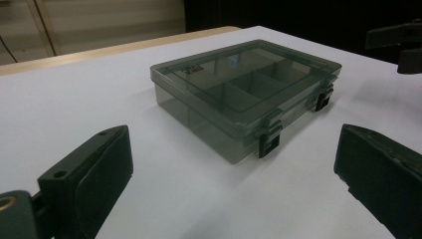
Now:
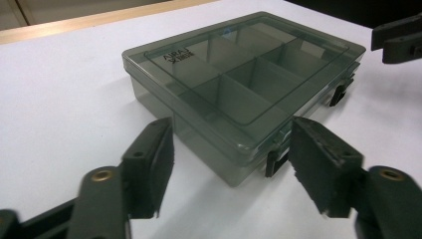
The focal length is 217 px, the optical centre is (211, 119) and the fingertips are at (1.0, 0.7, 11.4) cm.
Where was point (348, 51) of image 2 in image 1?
[327, 67]
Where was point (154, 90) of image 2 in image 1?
[174, 92]
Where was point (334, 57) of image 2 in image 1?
[314, 71]
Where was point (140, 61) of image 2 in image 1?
[164, 73]
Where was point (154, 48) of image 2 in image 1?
[174, 64]
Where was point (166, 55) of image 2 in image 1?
[183, 68]
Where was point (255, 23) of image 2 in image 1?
[254, 48]
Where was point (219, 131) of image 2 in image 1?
[223, 115]
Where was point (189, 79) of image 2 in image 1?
[201, 84]
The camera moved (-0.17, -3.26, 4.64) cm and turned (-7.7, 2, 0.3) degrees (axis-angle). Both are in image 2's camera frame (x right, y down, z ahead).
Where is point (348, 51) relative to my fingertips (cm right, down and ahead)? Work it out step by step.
Match in image 1: (327, 67)
Lens distortion: small
Without the rotation = (327, 67) rotated by (7.7, -2, -0.3) degrees = (322, 36)
Parallax in x = 322 - 348 = -26 px
Pixels from centre = 322 - 211 = 111 px
Depth = (focal length * move right - pixels from centre * move ahead) / parallax = (217 * (-0.17) - 111 * 4.64) / (-26) = (-36.89 - 515.04) / (-26) = -551.93 / (-26) = 21.2 cm
Right of the camera ≈ 13.6 cm
Down from the camera ≈ -6.8 cm
Offset = (right, down, depth) - fingertips = (13.6, -6.8, 21.2) - (1.0, 0.7, 11.4) = (12.6, -7.5, 9.8) cm
Between the fingers? no
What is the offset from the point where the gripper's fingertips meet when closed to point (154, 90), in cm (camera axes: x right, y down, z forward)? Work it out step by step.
Match in image 1: (174, 92)
Lens distortion: small
Without the rotation = (174, 92) rotated by (7.7, -2, -0.3) degrees = (165, 62)
Parallax in y = 62 - 90 = -28 px
Pixels from centre = 62 - 119 = -57 px
Depth = (focal length * move down - pixels from centre * move ahead) / parallax = (217 * (-3.26) - (-57) * 4.64) / (-28) = (-707.42 - (-264.48)) / (-28) = -442.94 / (-28) = 15.8 cm
Right of the camera = (x - centre x) * depth / focal length = (154 - 211) * 15.8 / 217 = -4.2 cm
Down from the camera = (y - centre y) * depth / focal length = (90 - 119) * 15.8 / 217 = -2.1 cm
Offset = (right, down, depth) - fingertips = (-4.2, -2.1, 15.8) - (1.0, 0.7, 11.4) = (-5.2, -2.8, 4.4) cm
Between the fingers? no
